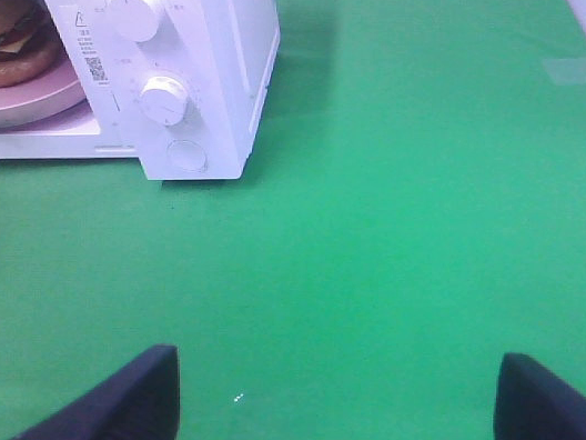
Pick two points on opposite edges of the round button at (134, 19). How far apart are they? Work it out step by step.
Actual size ≈ 3.7 cm
Endpoints: (110, 19), (162, 19)
Size in pixels = 162 - 110 = 52 px
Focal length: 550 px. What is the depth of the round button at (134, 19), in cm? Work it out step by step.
Depth = focal length × actual size / size in pixels = 550 × 3.7 / 52 = 39.1 cm
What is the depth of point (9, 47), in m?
0.511
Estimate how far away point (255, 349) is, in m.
0.414
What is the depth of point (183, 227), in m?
0.510
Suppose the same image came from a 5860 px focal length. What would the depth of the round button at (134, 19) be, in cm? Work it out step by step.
Depth = focal length × actual size / size in pixels = 5860 × 3.7 / 52 = 417.0 cm
